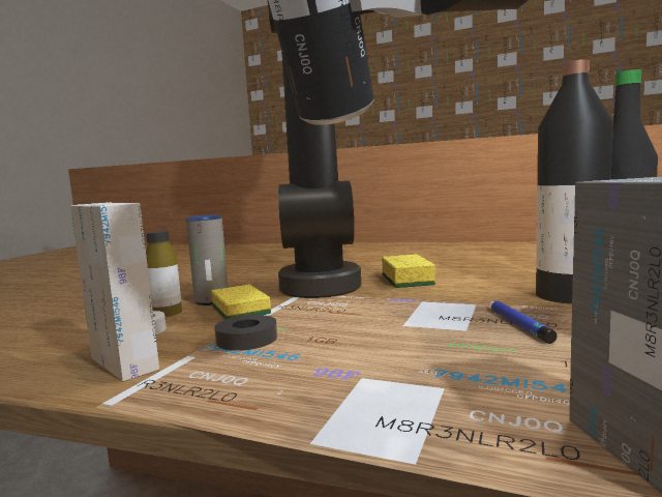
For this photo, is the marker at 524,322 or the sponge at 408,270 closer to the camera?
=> The marker is closest.
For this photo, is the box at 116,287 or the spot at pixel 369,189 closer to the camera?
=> The box at 116,287 is closest.
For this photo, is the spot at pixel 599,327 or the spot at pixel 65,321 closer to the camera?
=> The spot at pixel 599,327 is closest.
